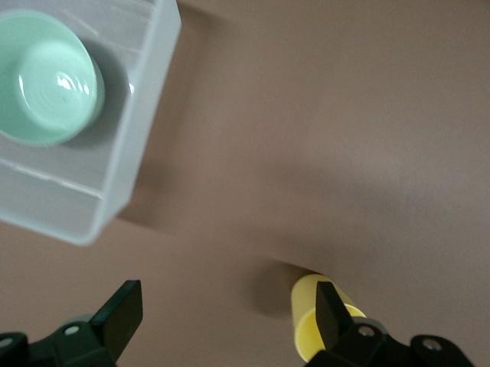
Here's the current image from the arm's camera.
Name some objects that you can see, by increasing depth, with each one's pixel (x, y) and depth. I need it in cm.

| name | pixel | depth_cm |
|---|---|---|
| mint green bowl | [51, 89] | 32.4 |
| translucent white plastic bin | [69, 191] | 33.5 |

